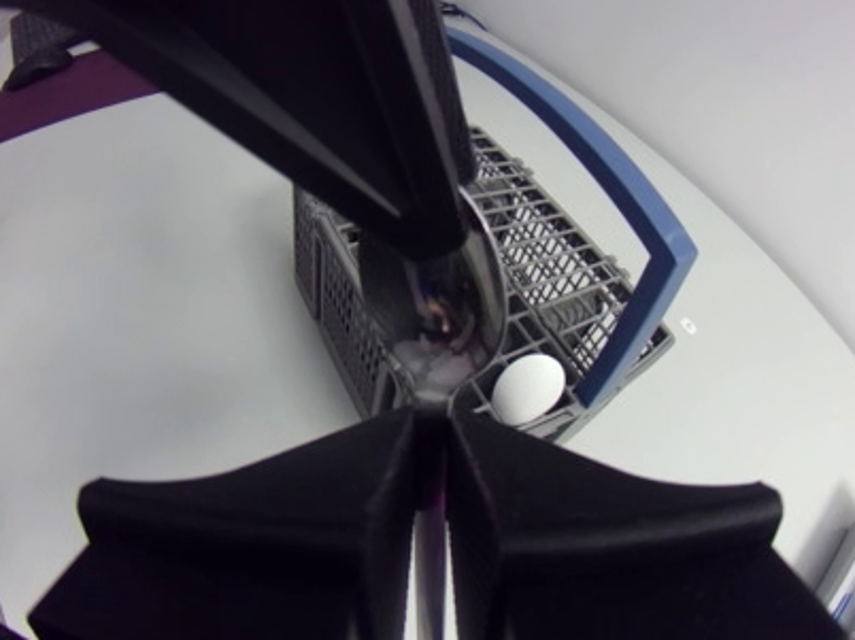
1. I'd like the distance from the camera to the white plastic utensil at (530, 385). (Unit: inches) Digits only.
7.1
